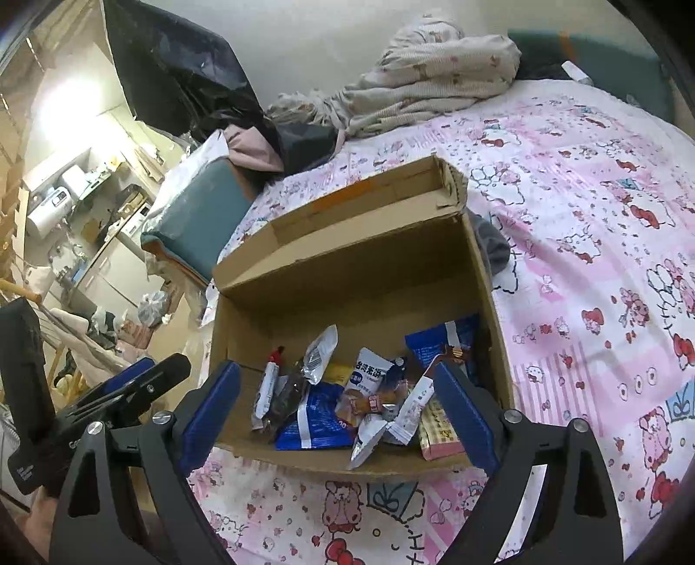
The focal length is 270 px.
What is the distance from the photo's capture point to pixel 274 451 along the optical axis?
0.227m

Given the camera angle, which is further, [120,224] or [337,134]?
[120,224]

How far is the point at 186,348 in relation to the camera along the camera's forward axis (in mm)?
1470

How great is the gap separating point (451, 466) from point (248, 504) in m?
0.273

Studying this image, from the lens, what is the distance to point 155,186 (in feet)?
7.849

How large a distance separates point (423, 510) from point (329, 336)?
20.2 cm

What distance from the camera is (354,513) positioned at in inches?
7.95

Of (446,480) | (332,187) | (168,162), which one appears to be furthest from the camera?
(168,162)

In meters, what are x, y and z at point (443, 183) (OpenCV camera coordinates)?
(0.146, -0.145, 0.326)

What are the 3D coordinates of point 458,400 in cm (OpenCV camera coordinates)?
(4.6, 4.2, 8.9)

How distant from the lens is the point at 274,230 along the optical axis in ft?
1.469

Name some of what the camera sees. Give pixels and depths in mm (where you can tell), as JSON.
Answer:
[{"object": "crumpled blanket", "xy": [435, 70], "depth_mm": 603}, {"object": "pink cartoon-print bedsheet", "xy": [587, 217]}, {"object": "blue packet", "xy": [317, 420], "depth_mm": 241}, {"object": "open cardboard box", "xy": [348, 278], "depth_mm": 283}]

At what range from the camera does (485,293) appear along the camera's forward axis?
168 mm

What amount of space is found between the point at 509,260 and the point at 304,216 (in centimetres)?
31.2

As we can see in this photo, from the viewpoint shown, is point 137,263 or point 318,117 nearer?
point 318,117

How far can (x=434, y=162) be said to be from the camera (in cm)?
32.7

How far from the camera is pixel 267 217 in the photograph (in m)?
0.713

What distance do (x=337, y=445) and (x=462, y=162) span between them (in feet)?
1.712
